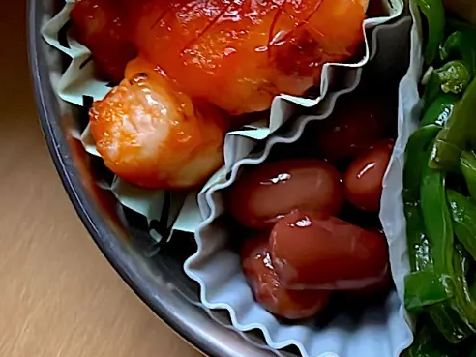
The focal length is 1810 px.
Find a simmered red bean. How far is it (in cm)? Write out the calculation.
Position in the image: (327, 252)
Edge pixels: (270, 245), (388, 263)
Span in pixels = √((388 − 270)² + (263 − 245)²) = 119 px
Actual span ≈ 1.9 cm
Distance = focal length × actual span / span in pixels = 1810 × 1.9 / 119 = 28.9 cm
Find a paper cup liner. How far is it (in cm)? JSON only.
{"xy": [256, 128], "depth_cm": 29.2}
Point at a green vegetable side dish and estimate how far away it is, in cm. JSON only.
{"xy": [465, 206], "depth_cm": 28.3}
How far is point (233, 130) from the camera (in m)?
0.292
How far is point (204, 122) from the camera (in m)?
0.286
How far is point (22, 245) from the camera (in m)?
0.307
